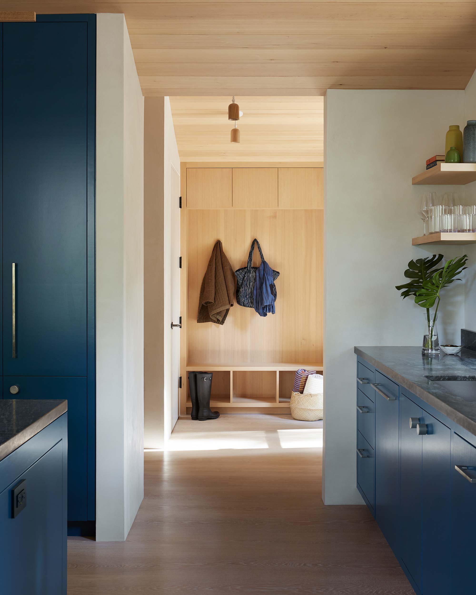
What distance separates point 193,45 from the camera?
2.45 m

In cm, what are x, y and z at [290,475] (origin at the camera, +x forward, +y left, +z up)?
(317, -35, -118)

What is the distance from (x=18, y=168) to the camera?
2.26 m

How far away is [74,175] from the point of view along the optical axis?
7.45 ft

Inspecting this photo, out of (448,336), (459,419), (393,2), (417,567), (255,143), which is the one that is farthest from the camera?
(255,143)

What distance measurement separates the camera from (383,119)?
2732mm

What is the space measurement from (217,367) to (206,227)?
1.46 meters

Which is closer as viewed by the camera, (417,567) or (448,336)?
(417,567)

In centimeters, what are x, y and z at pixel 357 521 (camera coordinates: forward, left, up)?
(254, -63, -119)

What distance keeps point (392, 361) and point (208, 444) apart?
2.06 meters

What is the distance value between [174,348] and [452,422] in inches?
125

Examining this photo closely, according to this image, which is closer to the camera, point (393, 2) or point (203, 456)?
point (393, 2)

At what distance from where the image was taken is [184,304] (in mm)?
4930

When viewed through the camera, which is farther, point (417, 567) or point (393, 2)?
point (393, 2)

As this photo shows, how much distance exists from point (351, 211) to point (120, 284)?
4.49ft

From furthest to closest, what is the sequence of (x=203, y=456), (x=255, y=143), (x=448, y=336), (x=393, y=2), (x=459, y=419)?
(x=255, y=143) → (x=203, y=456) → (x=448, y=336) → (x=393, y=2) → (x=459, y=419)

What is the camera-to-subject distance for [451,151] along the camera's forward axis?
95.5 inches

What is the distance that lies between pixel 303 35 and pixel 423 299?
1450 mm

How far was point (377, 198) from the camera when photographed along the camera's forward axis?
274cm

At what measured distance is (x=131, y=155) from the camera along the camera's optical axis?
2.44m

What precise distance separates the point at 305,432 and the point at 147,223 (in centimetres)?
221

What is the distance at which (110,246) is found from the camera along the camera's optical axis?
89.7 inches

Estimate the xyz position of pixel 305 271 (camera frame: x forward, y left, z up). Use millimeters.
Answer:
(5074, -720, 274)
